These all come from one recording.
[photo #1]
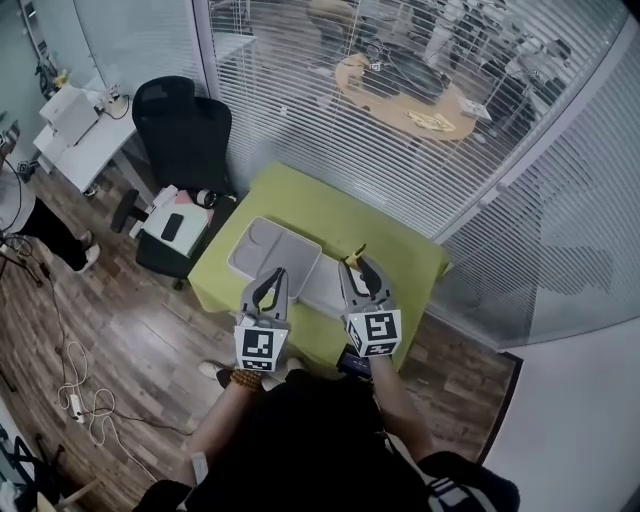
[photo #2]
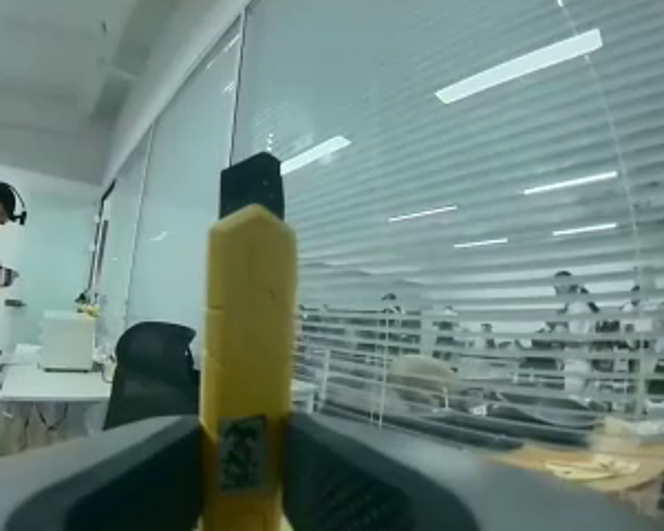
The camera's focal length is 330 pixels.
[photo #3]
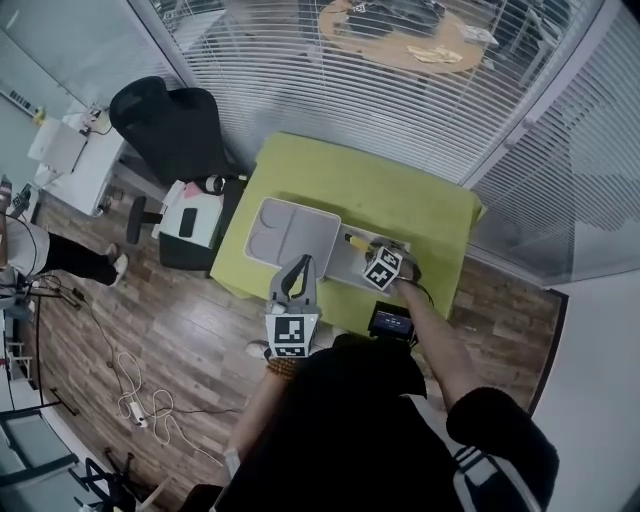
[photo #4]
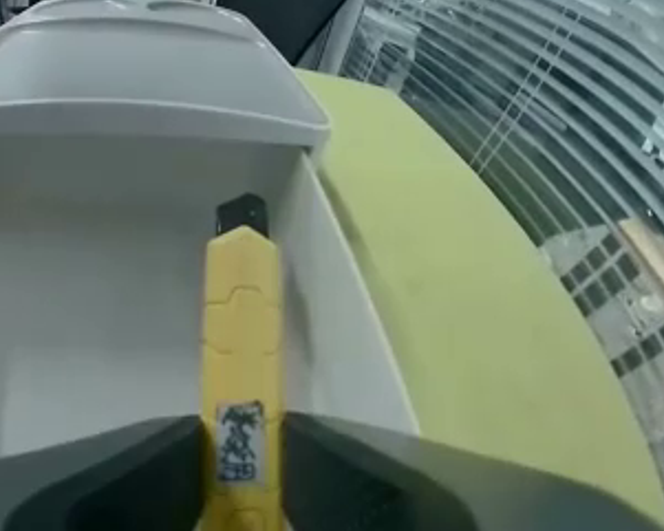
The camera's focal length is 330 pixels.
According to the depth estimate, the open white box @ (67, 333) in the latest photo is 112 millimetres from the camera.
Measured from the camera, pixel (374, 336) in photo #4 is 112 millimetres away.
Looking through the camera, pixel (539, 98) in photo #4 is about 363 millimetres away.
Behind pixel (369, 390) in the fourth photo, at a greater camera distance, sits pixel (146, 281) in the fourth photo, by 30 millimetres.
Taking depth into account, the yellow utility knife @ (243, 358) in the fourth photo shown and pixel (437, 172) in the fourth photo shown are 335 millimetres apart.
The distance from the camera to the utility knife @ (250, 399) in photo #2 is 95 millimetres.
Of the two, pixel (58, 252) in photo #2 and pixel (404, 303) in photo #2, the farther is pixel (58, 252) in photo #2.
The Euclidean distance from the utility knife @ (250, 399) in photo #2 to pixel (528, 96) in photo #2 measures 534 millimetres.
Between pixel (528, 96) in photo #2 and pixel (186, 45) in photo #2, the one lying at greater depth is pixel (186, 45) in photo #2.
